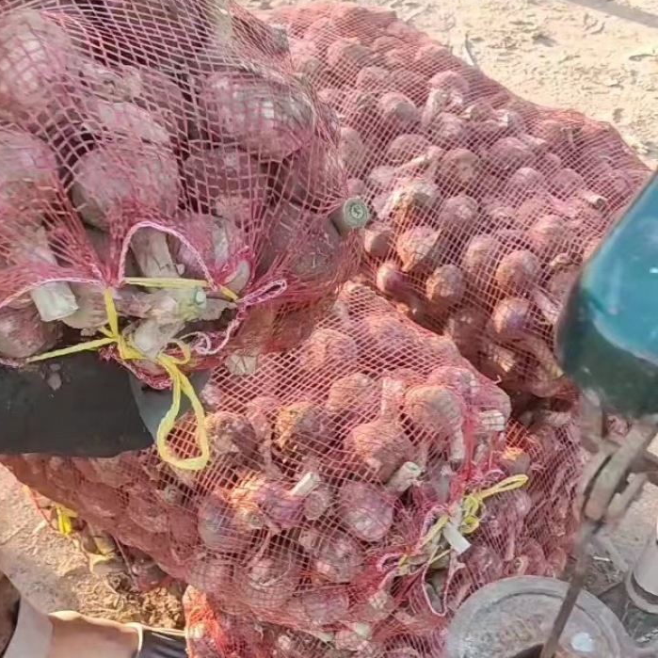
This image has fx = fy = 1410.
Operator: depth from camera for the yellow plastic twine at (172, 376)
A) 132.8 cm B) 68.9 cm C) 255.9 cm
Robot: A) 132.8 cm
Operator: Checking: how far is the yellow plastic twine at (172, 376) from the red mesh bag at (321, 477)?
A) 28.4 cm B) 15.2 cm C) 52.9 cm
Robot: A) 28.4 cm
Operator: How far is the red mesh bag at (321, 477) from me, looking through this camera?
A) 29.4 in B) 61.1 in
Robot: B) 61.1 in
